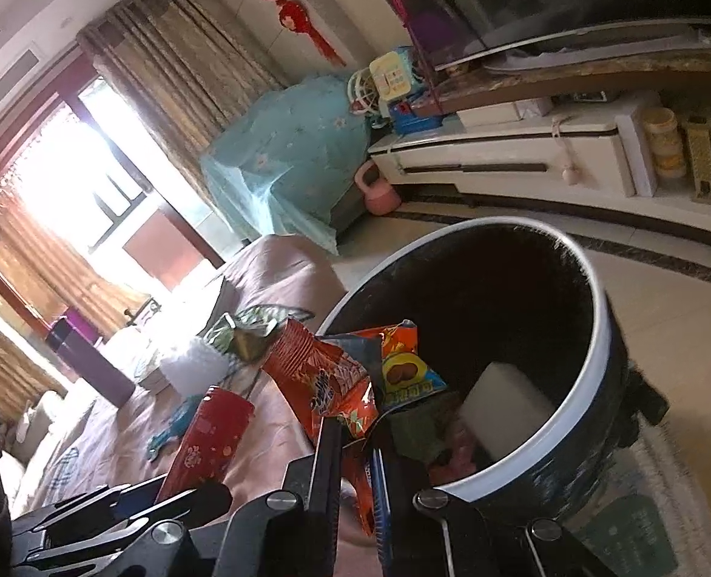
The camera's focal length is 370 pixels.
**Which is further into the scene, the surface at [528, 109] or the surface at [310, 375]? Reply in plain English.**
The surface at [528, 109].

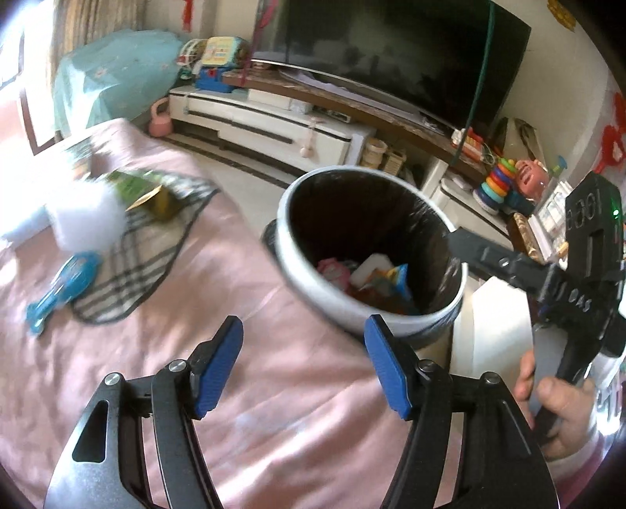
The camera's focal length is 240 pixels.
**Which is further into the scene, the surface at [361, 397] or the surface at [383, 132]? Reply in plain English.**
The surface at [383, 132].

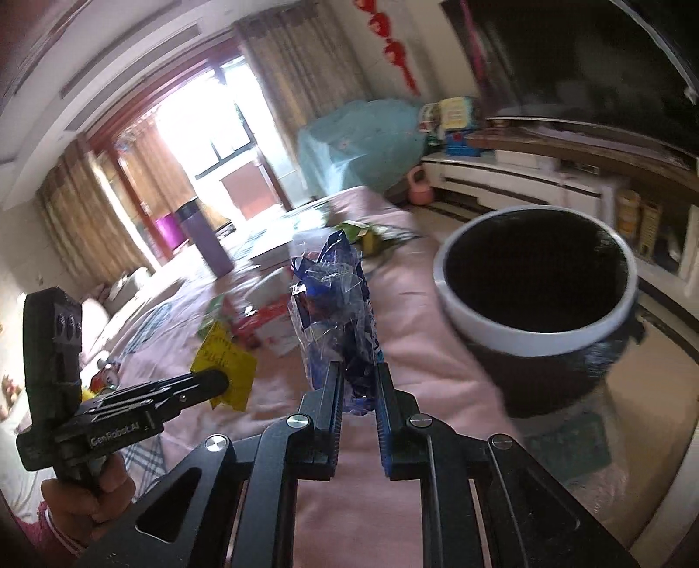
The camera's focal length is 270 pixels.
**Which is further into the scene, the surface at [436, 75] or the surface at [314, 396]? Reply in plain English.**
The surface at [436, 75].

